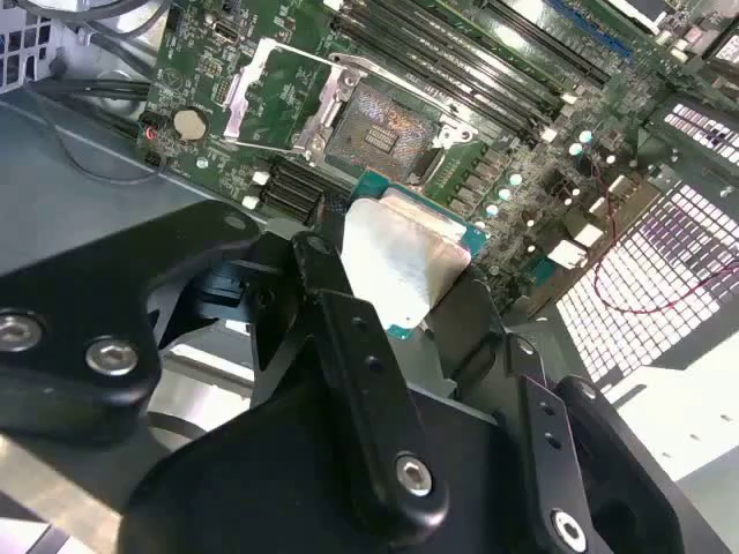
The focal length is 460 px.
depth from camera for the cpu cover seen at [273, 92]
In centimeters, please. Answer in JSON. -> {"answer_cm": 28.5}
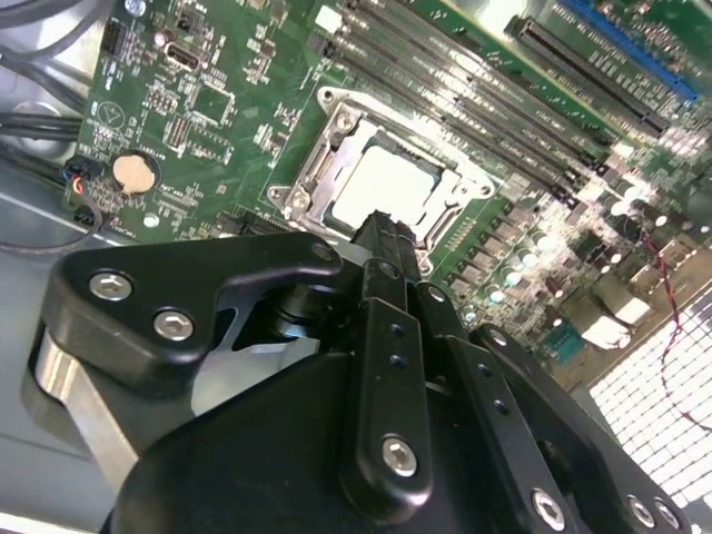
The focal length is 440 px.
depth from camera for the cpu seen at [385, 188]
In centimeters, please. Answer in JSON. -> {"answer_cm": 22.2}
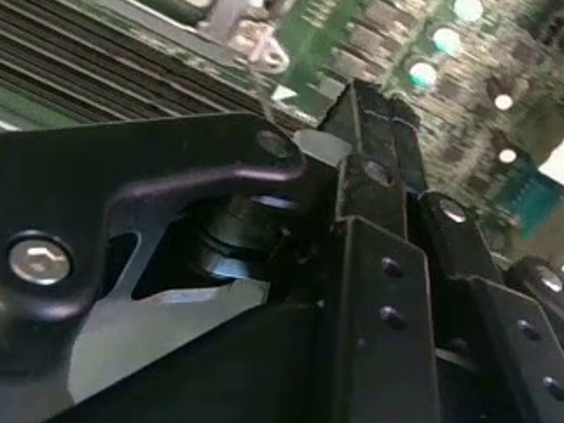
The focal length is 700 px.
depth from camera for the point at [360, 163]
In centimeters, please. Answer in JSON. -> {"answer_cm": 12.1}
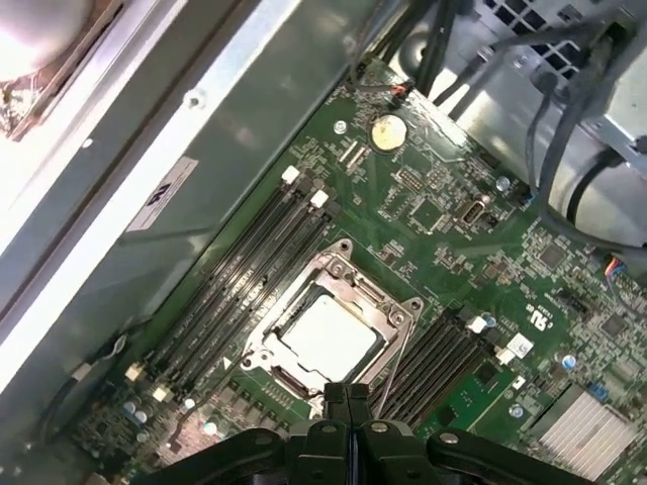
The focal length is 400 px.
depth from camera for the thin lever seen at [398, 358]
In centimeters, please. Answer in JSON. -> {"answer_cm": 24.4}
